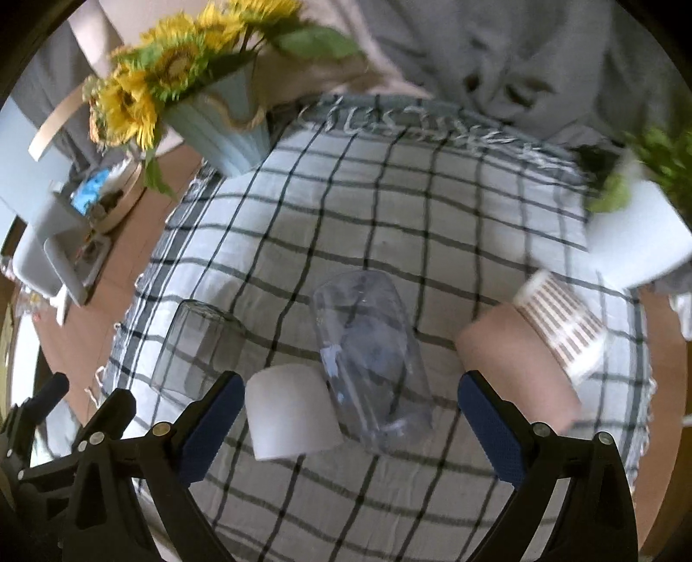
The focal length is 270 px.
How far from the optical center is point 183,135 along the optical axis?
0.247 meters

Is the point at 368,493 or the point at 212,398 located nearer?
the point at 212,398

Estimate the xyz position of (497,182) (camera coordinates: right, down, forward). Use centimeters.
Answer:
(19.5, -15.1, 28.9)

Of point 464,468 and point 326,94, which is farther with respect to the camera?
point 326,94

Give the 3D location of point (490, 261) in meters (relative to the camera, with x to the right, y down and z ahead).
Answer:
(0.147, -0.037, 0.250)

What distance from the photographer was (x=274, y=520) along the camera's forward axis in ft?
0.578

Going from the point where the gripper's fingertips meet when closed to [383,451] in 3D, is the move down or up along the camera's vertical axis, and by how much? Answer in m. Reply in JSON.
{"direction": "down", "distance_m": 0.092}

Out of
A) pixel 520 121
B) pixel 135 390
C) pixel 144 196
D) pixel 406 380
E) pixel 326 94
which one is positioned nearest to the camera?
pixel 406 380

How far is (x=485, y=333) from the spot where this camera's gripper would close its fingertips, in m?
0.107

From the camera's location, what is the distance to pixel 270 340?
0.803ft

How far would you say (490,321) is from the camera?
0.175m

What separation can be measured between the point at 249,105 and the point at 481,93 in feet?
1.008

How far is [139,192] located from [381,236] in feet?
1.627

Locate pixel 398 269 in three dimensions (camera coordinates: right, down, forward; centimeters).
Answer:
(4.7, -2.7, 25.8)

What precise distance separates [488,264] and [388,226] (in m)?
0.115

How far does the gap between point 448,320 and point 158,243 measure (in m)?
0.400

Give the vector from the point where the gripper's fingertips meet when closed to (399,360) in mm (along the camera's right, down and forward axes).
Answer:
(42, 19, 95)

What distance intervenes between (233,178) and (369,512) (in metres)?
0.448

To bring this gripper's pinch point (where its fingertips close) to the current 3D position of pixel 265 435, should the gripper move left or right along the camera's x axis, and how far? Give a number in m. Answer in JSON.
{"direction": "left", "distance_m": 0.056}

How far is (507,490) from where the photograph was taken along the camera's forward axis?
0.163m

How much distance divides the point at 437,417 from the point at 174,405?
0.269 m

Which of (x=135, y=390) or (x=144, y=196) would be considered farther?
(x=144, y=196)

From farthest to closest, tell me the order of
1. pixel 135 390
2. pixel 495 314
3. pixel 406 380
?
1. pixel 135 390
2. pixel 406 380
3. pixel 495 314

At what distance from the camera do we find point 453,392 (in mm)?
208

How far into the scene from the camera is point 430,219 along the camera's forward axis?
27.6cm

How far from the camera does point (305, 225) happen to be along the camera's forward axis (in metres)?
0.292

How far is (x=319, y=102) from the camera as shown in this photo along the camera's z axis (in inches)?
13.19
